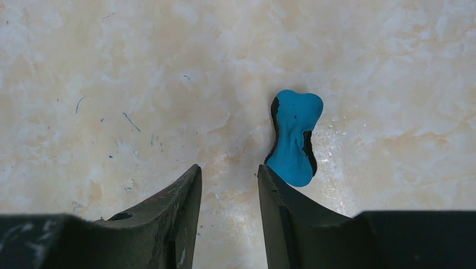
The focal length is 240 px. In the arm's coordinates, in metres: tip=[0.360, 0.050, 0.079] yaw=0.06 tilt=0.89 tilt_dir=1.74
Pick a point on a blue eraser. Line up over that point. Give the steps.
Blue eraser: at (296, 107)
Where the gripper would land: (242, 160)
Offset right in the image: about 0.044 m
Offset up in the image: about 0.042 m
Image right, in the arm's axes = (cos(yaw), sin(yaw)) = (cos(0.06), sin(0.06)) = (0.998, 0.060)
Image up, in the arm's axes = (-sin(yaw), cos(yaw)) = (-0.060, 0.998)
Move = offset right * image right + offset up * image up = 0.044 * (0.998, 0.060) + 0.042 * (-0.060, 0.998) = (0.041, 0.045) m
Goal = tip + move = (0.360, 0.050) + (0.041, 0.045) = (0.401, 0.095) m
Distance to move = sqrt(0.041^2 + 0.045^2) = 0.061 m
Lined up to begin with (within 0.02 m)? 0.061 >= 0.02, so no
